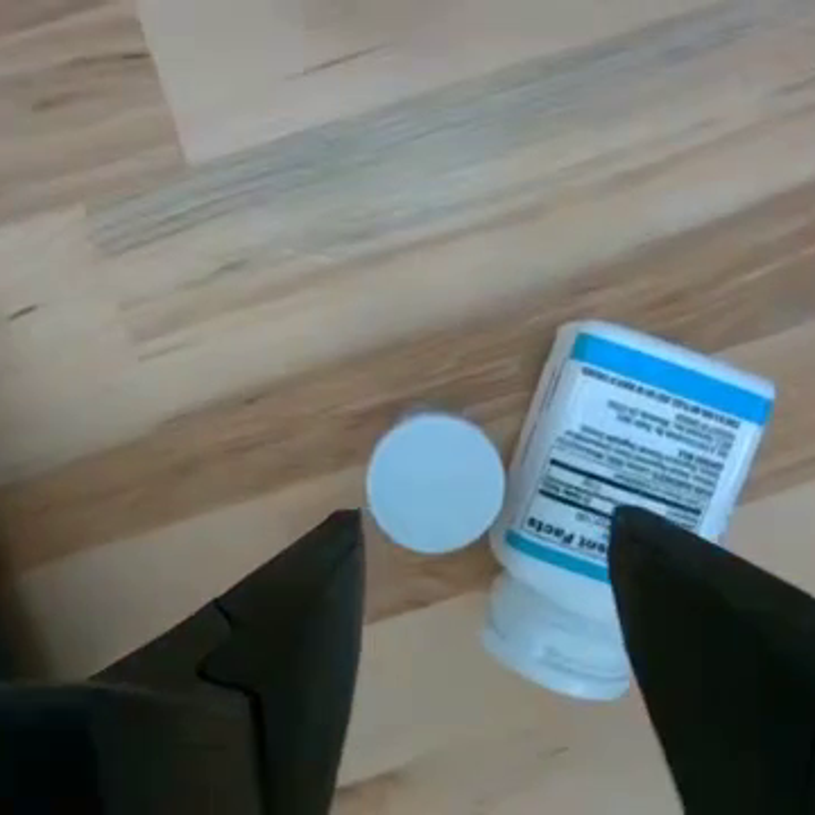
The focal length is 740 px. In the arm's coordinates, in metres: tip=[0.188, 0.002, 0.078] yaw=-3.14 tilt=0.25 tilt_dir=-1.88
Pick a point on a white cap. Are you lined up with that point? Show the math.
White cap: pixel (435, 472)
Going straight down, the gripper lands at: (460, 498)
Offset right in the picture ~ -0.005 m
Offset up in the picture ~ 0.005 m
Picture right, in the arm's axes = (cos(yaw), sin(yaw)) = (cos(-3.14), sin(-3.14)) = (-1.000, -0.002)
Picture up, in the arm's axes = (-sin(yaw), cos(yaw)) = (0.002, -1.000)
Move = offset right * picture right + offset up * picture up = -0.005 * (-1.000, -0.002) + 0.005 * (0.002, -1.000) = (0.005, -0.005) m
Goal = tip + move = (0.188, 0.002) + (0.005, -0.005) = (0.193, -0.003) m
Distance to move = sqrt(0.005**2 + (-0.005)**2) = 0.007 m
Lined up (within 0.02 m)? 0.007 < 0.02, so yes
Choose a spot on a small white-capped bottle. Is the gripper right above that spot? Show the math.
Small white-capped bottle: pixel (646, 417)
Going straight down, the gripper lands at: (460, 498)
Offset right in the picture ~ 0.044 m
Offset up in the picture ~ 0.013 m
Picture right, in the arm's axes = (cos(yaw), sin(yaw)) = (cos(-3.14), sin(-3.14)) = (-1.000, -0.002)
Picture up, in the arm's axes = (-sin(yaw), cos(yaw)) = (0.002, -1.000)
Move = offset right * picture right + offset up * picture up = 0.044 * (-1.000, -0.002) + 0.013 * (0.002, -1.000) = (-0.044, -0.013) m
Goal = tip + move = (0.188, 0.002) + (-0.044, -0.013) = (0.144, -0.011) m
Distance to move = sqrt((-0.044)**2 + (-0.013)**2) = 0.046 m
Lined up (within 0.02 m)? 0.046 >= 0.02, so no
